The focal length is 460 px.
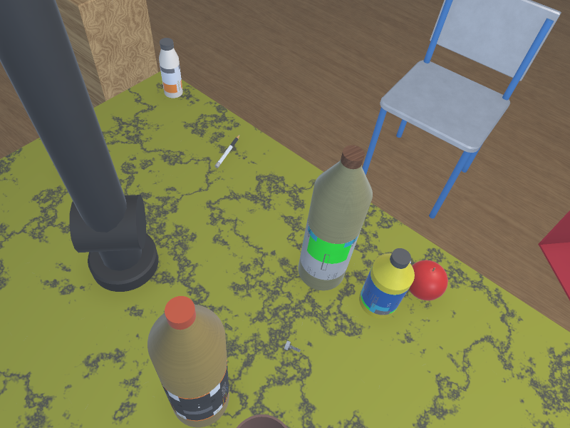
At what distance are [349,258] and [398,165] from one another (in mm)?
1643

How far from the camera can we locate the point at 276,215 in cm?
93.5

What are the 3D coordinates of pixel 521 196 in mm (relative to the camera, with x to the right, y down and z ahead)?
(1168, -86, 2260)

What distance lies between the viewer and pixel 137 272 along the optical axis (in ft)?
2.600

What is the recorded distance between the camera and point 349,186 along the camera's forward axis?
2.089 feet

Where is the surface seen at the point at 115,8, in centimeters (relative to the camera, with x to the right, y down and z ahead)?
(-52.6, -63.7, 142.5)

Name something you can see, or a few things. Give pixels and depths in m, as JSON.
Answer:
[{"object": "bottle", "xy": [191, 361], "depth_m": 0.492}, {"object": "pencil", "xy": [226, 152], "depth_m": 1.019}]

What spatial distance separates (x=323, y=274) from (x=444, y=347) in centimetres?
24.2

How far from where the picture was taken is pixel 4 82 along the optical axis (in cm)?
246.9

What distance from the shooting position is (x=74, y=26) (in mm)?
1416

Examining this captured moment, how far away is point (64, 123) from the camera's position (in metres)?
0.510

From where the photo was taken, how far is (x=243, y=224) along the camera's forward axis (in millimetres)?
915

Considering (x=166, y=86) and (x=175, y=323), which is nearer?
(x=175, y=323)

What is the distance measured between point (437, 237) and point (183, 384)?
68.92 inches

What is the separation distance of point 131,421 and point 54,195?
1.584 feet

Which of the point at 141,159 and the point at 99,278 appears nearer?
the point at 99,278

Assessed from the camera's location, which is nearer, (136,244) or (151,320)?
(136,244)

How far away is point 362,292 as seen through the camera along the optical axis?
0.812 meters
